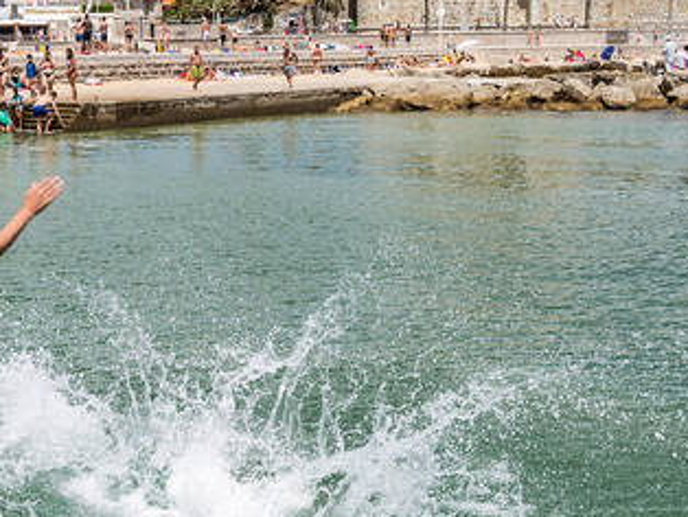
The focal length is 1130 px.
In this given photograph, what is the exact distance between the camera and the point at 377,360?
11072 millimetres

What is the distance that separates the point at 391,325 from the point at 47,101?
23626 millimetres

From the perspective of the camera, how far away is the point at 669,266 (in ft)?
52.0

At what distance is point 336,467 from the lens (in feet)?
27.3

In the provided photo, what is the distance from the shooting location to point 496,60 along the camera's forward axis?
237 ft

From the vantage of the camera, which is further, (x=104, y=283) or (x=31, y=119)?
(x=31, y=119)

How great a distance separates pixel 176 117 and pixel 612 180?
1772 cm

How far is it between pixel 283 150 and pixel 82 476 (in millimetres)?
23544

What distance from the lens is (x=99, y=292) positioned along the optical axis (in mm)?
13647

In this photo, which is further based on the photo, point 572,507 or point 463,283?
point 463,283

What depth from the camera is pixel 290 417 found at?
367 inches

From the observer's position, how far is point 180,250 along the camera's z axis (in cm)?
1634

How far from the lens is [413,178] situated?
2580cm

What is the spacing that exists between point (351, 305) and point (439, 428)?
13.8 feet

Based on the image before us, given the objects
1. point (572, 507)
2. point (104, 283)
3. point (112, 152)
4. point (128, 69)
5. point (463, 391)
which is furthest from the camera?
point (128, 69)

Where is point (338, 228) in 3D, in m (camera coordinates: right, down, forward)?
(-0.11, -0.49, 18.65)

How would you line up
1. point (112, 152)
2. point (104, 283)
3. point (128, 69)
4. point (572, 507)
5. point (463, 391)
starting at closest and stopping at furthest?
point (572, 507) → point (463, 391) → point (104, 283) → point (112, 152) → point (128, 69)

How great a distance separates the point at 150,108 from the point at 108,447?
29797 millimetres

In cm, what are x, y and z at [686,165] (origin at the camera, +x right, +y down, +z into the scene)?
(841, -231, 2857)

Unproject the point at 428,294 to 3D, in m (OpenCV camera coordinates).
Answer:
(1.02, 0.44, 14.01)

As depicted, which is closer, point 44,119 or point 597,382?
point 597,382

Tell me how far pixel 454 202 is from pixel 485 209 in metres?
1.01

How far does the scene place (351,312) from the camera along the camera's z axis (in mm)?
12947
